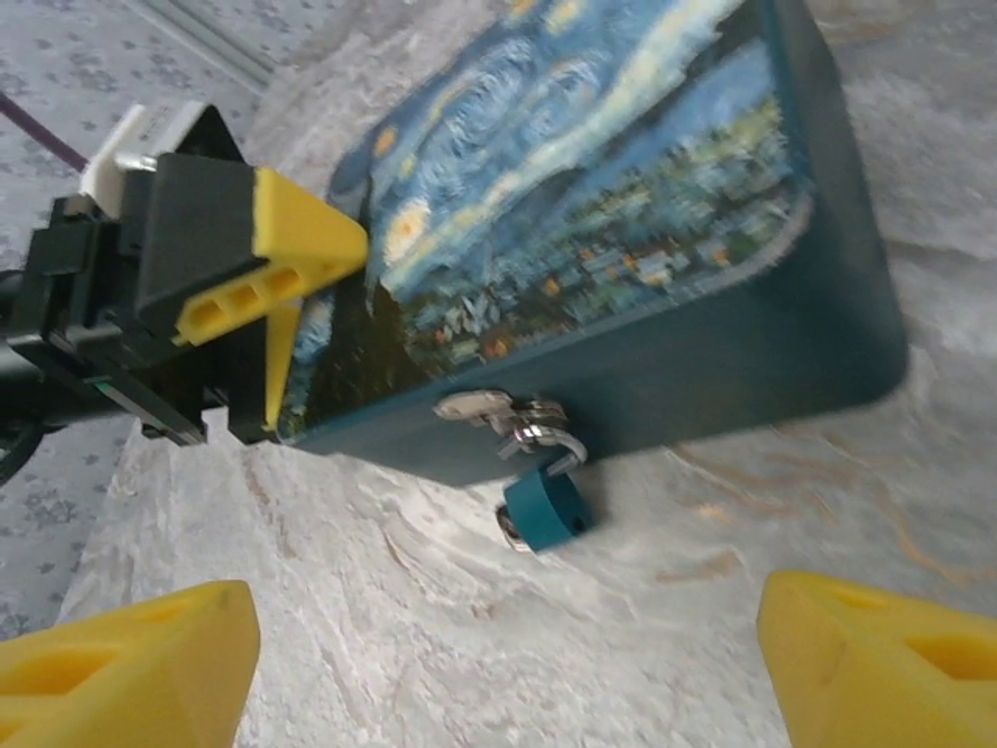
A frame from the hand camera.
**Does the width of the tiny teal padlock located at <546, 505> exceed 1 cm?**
yes

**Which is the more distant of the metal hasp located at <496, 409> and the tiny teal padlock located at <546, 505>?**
That would be the tiny teal padlock.

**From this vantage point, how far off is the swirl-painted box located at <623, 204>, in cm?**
Roughly 12.5 cm.

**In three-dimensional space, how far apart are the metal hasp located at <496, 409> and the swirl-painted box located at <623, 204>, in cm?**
5.7 cm

